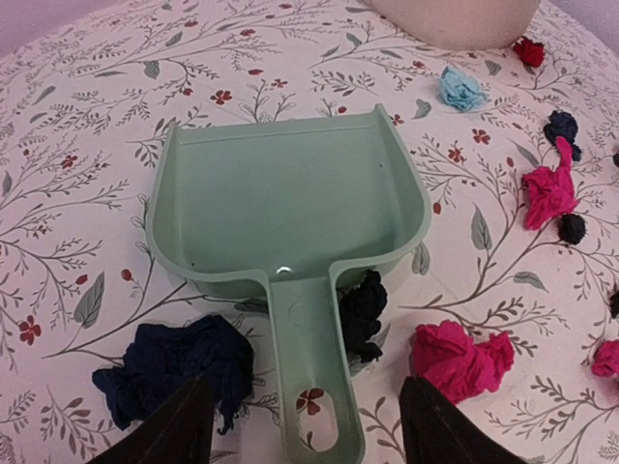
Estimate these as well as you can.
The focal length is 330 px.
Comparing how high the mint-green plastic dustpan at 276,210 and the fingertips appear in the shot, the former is higher.
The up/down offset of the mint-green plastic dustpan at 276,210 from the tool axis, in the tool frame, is 0.018 m up.
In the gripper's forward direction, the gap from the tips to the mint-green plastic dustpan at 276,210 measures 0.105 m.
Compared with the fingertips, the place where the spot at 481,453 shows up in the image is lower.
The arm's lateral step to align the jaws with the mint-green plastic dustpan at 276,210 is 0.017 m to the left.
